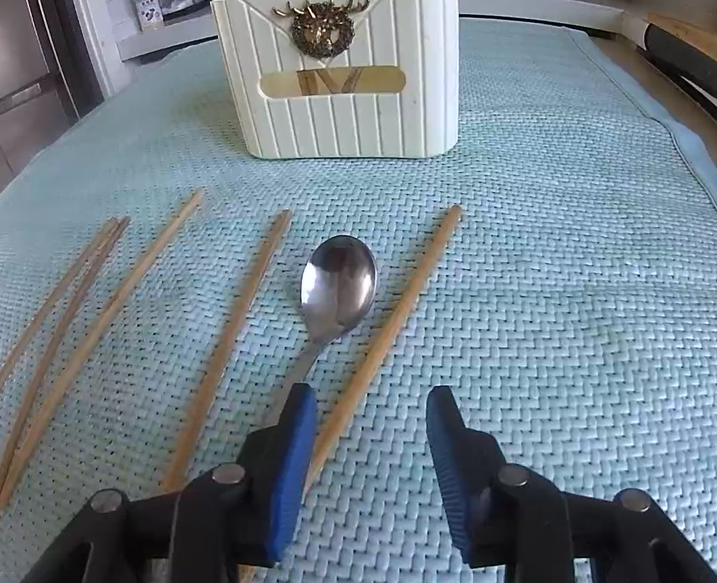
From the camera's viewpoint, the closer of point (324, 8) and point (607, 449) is point (607, 449).
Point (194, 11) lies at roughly 30.8 in from the camera.
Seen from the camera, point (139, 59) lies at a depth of 28.9 in.
